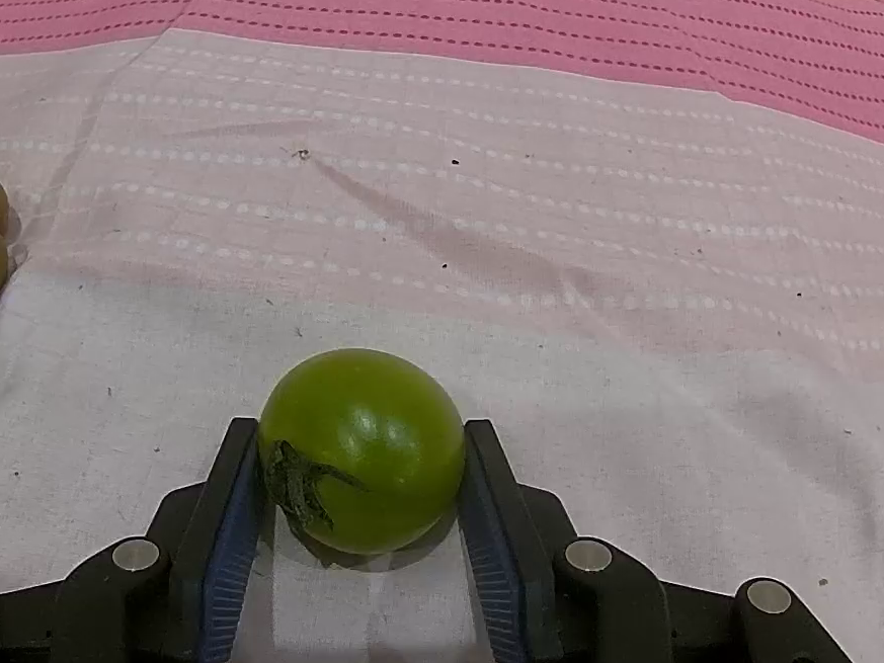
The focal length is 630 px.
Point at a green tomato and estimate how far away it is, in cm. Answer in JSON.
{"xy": [362, 445], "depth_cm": 9.6}
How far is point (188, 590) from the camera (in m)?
0.07
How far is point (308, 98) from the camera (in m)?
0.20
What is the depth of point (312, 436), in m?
0.10
